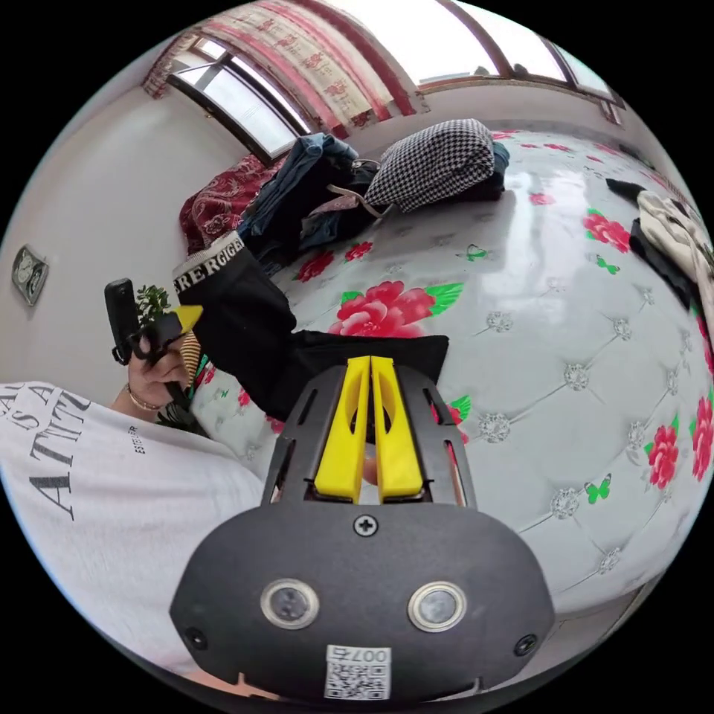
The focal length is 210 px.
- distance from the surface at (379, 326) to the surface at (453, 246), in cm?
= 20.9
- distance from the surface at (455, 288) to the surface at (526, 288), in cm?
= 10.6
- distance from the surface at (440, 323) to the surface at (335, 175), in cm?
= 47.3
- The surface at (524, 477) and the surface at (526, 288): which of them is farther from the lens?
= surface at (526, 288)
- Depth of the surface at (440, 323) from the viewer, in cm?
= 26.9
